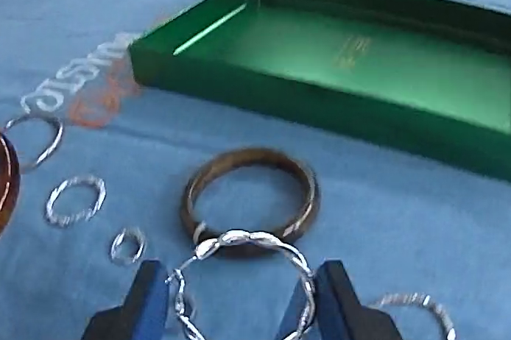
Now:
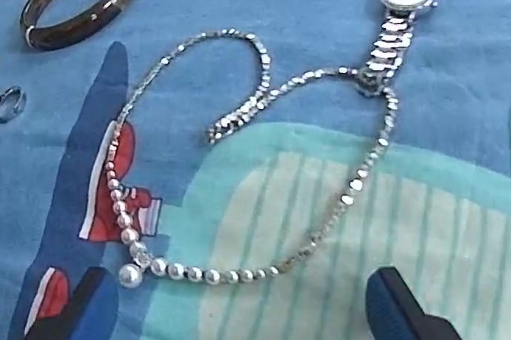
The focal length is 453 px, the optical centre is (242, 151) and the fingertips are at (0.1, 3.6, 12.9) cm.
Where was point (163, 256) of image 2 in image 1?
out of view
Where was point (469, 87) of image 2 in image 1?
out of view
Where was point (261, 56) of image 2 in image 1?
[447, 332]
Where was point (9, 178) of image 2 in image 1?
out of view
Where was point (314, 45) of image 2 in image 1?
[487, 323]
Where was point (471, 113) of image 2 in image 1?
out of view
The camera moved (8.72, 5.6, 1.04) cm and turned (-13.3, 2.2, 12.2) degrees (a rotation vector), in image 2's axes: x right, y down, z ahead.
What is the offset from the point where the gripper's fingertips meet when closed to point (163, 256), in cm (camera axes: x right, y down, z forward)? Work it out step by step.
Same point in image 1: out of view, so can't triangulate
Depth ≈ 14.4 cm
Right of the camera = (x − centre x) × depth / focal length = (163 − 242) × 14.4 / 453 = -2.5 cm
Down from the camera = (y − centre y) × depth / focal length = (256 − 151) × 14.4 / 453 = 3.3 cm
From the fingertips = (right, down, depth) − fingertips = (-2.5, 3.3, 14.4) − (0.1, 3.6, 12.9) = (-2.6, -0.3, 1.5) cm
Would closing now pinch that exact spot? maybe
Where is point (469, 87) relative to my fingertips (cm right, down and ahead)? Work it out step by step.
Same point in image 1: out of view, so can't triangulate
Depth ≈ 15.2 cm
Right of the camera ≈ 8.4 cm
Down from the camera ≈ -2.4 cm
From the fingertips = (right, down, depth) − fingertips = (8.4, -2.4, 15.2) − (0.1, 3.6, 12.9) = (8.3, -6.0, 2.3) cm
Would closing now pinch that exact spot? no
